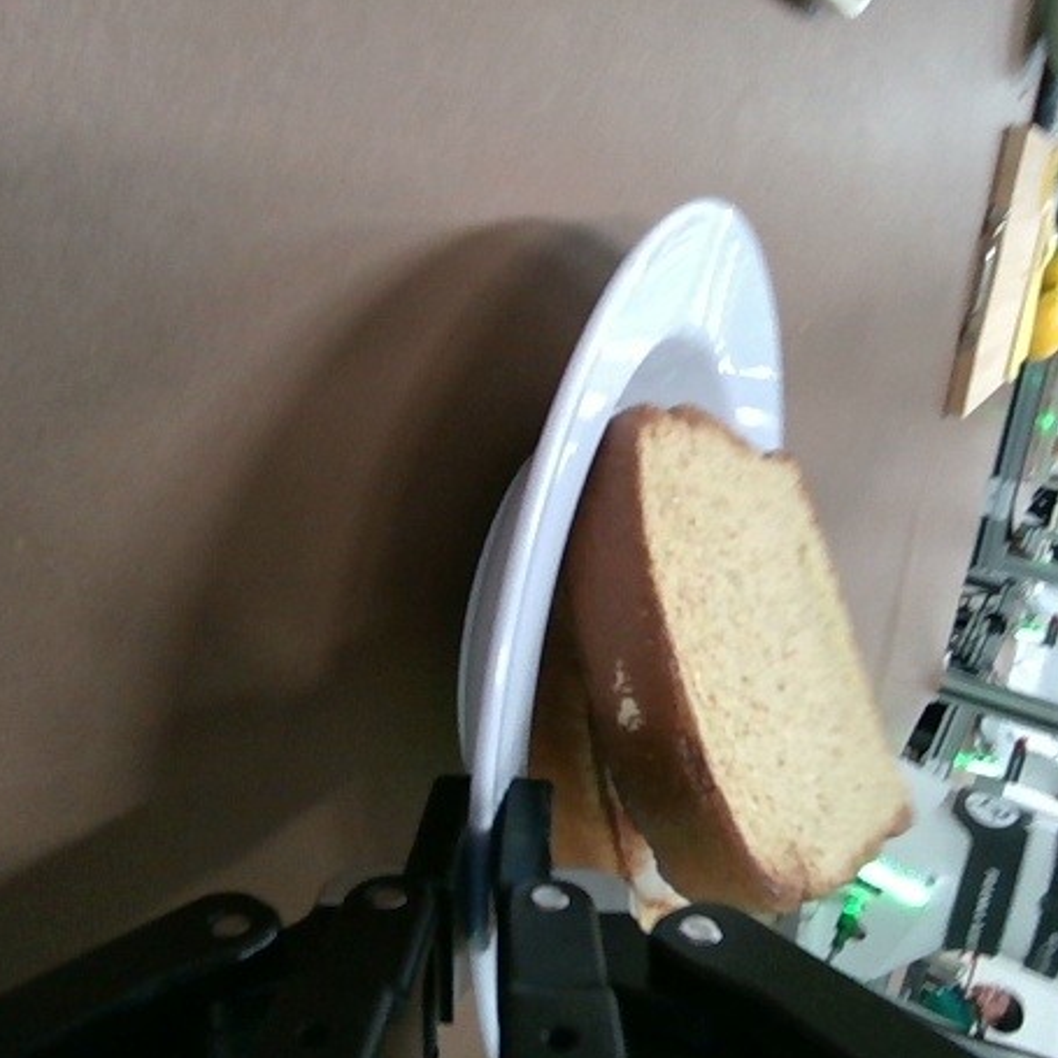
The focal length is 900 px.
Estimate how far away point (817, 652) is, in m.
0.227
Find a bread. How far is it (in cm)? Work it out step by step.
Position in the image: (738, 731)
Edge pixels: (631, 410), (794, 907)
Apparent span = √((794 - 631)² + (907 - 410)²) = 523 px
Real span ≈ 10.4 cm
Distance from the camera = focal length · real span / apparent span = 900 · 10.4 / 523 = 17.9 cm
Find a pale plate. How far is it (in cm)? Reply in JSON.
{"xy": [682, 331], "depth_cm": 22.0}
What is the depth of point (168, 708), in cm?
15.2
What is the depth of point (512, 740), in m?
0.152
